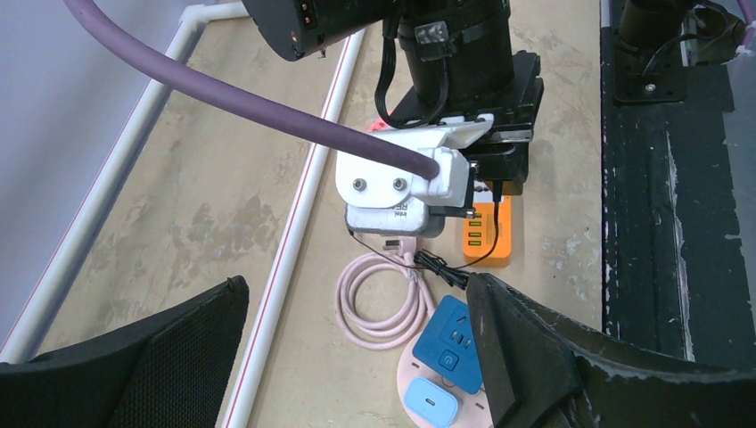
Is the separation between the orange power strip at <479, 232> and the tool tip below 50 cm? yes
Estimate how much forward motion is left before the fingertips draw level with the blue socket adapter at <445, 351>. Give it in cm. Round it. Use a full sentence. Depth-wise, along the approach, the blue socket adapter at <445, 351> lies in front of the fingers by 4 cm.
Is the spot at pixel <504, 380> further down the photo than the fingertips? Yes.
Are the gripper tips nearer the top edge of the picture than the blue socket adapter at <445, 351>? Yes.
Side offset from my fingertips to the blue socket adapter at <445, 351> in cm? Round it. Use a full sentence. The TCP must translate sideways to align with the blue socket adapter at <445, 351>, by 6 cm to the right.
